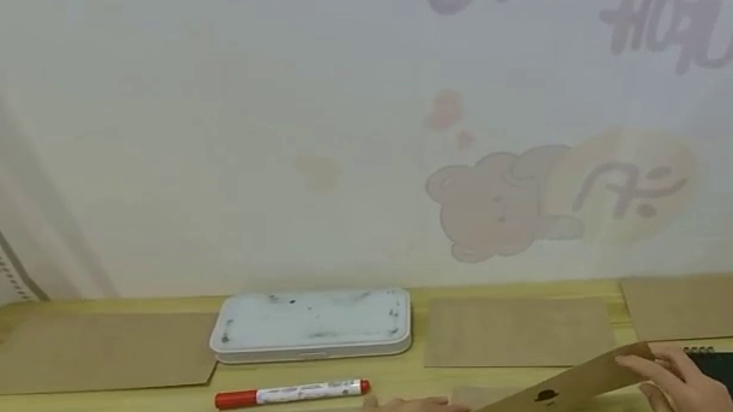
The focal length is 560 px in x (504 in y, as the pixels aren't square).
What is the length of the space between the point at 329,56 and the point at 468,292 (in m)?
0.337

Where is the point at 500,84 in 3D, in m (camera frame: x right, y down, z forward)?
(0.123, -0.125, 0.522)

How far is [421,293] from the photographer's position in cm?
68.5

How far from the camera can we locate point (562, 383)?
47.1 cm

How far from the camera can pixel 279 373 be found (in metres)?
0.602

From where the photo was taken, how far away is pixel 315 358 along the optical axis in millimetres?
615

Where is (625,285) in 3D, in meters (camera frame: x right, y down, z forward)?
(0.330, 0.111, 0.667)

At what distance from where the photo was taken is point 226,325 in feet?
2.125

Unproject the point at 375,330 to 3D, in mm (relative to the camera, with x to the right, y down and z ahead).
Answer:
(9, 150, 620)

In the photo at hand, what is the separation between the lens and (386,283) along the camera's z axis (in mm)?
677

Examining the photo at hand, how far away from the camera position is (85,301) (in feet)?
2.407

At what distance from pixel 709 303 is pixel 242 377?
21.77 inches

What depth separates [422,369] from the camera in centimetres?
60.0

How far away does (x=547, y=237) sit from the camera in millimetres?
653
